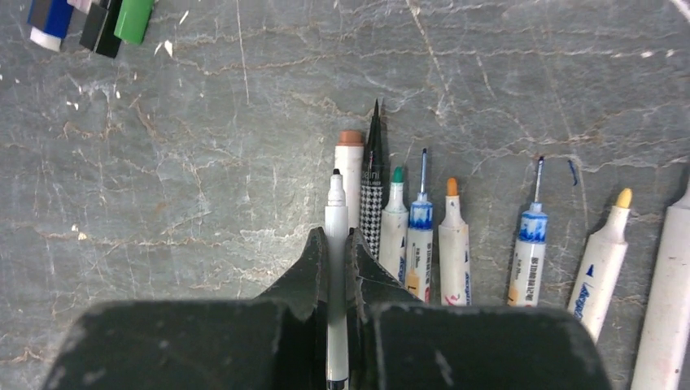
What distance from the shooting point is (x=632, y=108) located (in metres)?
0.135

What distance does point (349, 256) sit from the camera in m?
0.110

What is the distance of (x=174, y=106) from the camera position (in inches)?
7.37

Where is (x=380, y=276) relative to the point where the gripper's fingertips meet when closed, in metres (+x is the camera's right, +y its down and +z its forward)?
(0.011, 0.005, -0.056)

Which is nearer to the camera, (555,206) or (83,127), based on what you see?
(555,206)

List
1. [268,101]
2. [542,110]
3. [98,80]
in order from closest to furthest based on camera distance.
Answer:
[542,110]
[268,101]
[98,80]

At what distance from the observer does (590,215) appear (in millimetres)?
143

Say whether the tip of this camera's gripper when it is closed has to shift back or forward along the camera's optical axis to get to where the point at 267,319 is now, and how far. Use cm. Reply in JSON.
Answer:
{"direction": "back", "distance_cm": 11.6}

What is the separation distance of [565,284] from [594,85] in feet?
0.270

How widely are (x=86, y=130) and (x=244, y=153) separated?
0.104 meters

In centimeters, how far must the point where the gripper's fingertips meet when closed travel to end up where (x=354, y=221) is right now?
1.5

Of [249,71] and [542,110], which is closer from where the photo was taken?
[542,110]

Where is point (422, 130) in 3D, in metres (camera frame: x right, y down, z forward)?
(0.035, -0.029, 0.156)

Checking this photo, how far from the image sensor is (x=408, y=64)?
0.154 m

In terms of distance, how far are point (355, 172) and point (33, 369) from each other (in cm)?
27.0

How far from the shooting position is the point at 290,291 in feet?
0.271

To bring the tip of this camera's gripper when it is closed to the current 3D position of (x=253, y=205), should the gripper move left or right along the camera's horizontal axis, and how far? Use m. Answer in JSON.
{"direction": "left", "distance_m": 0.045}

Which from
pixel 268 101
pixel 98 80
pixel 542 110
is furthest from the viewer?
pixel 98 80

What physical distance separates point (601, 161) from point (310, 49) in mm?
133

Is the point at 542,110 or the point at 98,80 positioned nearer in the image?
the point at 542,110

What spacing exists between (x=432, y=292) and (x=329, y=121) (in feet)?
0.305

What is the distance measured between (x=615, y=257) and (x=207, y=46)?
0.204 meters

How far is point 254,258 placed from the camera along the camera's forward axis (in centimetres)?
18.6

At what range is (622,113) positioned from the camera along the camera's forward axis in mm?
136

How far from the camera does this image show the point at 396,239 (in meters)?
0.156

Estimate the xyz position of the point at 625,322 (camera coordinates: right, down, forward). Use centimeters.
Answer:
(11.7, 5.3, 14.5)

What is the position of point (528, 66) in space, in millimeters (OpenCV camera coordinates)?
(75, -53, 142)
